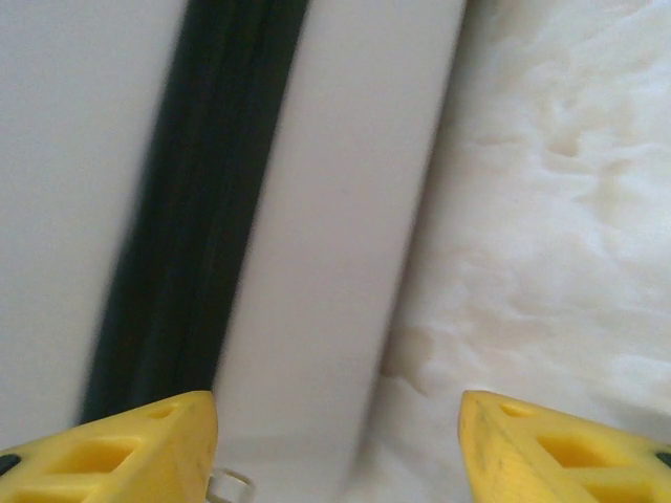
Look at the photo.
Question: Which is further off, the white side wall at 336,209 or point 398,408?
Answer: Point 398,408

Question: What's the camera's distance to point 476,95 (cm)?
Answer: 20.0 cm

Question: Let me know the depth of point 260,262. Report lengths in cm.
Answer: 13.1 cm

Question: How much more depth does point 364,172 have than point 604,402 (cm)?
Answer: 3.1 cm

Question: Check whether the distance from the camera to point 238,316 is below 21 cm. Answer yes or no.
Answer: Yes

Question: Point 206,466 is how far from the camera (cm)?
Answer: 8.7 cm

